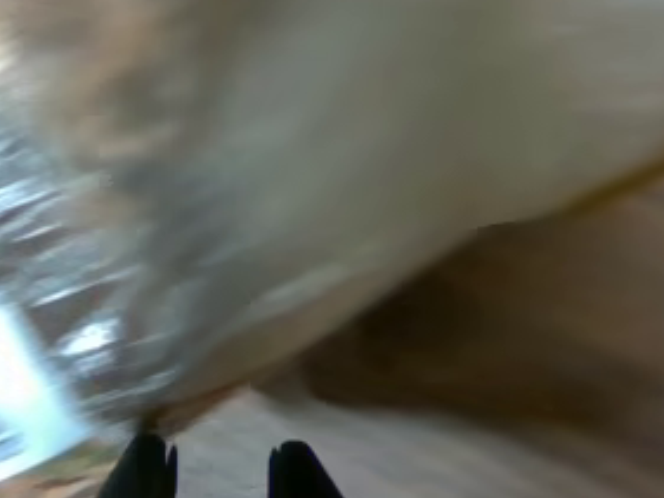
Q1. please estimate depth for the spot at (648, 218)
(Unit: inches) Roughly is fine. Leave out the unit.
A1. 4

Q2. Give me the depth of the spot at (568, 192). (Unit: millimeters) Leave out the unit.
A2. 95

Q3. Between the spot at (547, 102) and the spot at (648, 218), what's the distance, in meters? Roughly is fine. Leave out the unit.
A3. 0.02

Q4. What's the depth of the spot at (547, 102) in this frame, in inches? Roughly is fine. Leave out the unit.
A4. 4

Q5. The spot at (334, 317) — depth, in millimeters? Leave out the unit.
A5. 104

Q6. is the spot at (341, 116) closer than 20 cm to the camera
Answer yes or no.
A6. yes

